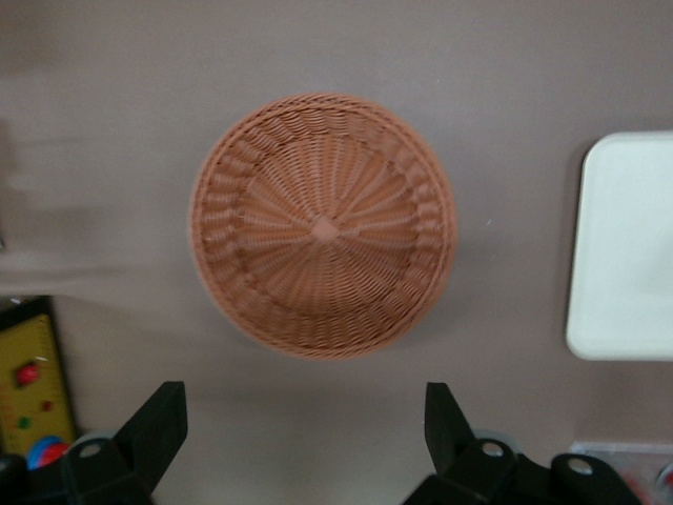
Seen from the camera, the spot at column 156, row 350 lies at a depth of 55 centimeters.
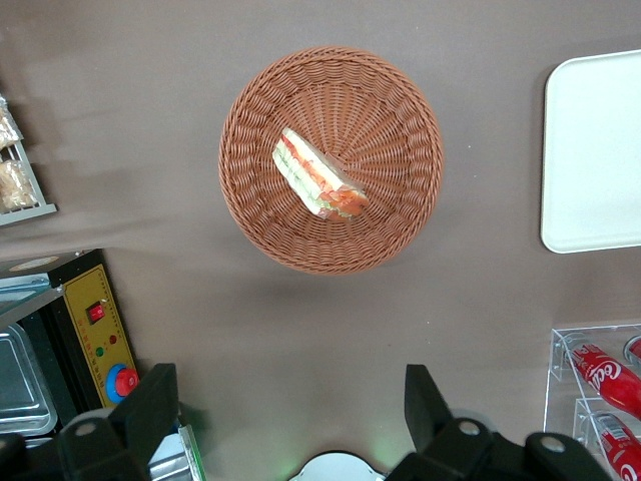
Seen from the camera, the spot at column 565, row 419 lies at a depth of 65 centimeters.
